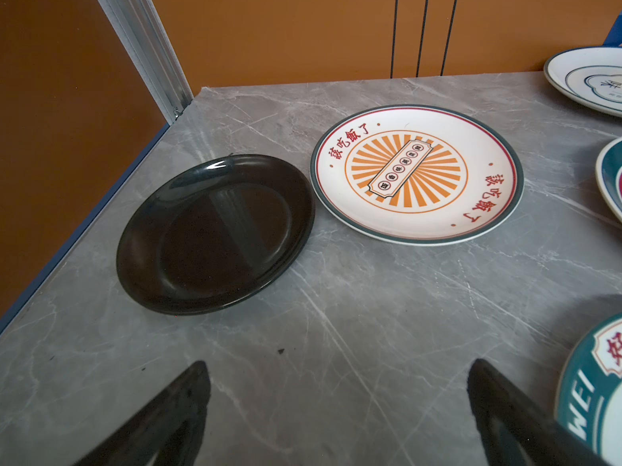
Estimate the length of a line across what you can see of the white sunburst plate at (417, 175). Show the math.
Actual size ≈ 17.4 cm
Edges: (310, 166), (523, 183)
Size in pixels = sqrt((523 - 310)^2 + (183 - 166)^2) = 214 px
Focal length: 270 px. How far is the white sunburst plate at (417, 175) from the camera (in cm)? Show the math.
Depth = focal length * actual size / size in pixels = 270 * 17.4 / 214 = 22.0 cm
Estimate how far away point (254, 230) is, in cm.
21.0
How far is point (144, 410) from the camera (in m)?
0.067
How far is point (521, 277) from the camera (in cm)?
18.1
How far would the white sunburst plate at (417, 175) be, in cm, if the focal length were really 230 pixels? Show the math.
Depth = focal length * actual size / size in pixels = 230 * 17.4 / 214 = 18.7 cm
